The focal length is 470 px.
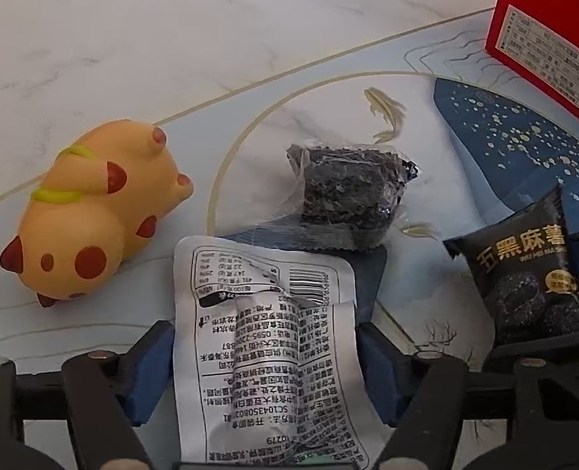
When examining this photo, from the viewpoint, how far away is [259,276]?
172 millimetres

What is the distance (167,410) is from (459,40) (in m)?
0.331

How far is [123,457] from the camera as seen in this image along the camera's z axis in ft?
0.207

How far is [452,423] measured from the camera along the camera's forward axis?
0.075m

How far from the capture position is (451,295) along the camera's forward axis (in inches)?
7.39

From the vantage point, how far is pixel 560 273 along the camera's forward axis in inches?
5.80

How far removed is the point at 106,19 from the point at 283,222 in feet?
0.788

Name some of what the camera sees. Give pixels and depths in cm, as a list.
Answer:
- orange spotted toy animal [92,221]: 15.2 cm
- white printed snack packet [264,354]: 15.0 cm
- marble table [80,50]: 29.1 cm

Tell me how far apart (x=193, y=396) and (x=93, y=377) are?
59 millimetres

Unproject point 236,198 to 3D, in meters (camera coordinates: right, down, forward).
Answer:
(-0.024, -0.016, 0.214)

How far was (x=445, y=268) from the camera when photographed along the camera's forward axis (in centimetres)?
19.7

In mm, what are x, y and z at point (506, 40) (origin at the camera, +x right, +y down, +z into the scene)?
(162, -141, 304)

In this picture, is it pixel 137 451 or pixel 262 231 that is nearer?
pixel 137 451

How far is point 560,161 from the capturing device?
0.249 m

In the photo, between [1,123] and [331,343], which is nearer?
[331,343]

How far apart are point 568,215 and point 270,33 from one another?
0.227 metres

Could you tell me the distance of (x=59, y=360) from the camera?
157 millimetres
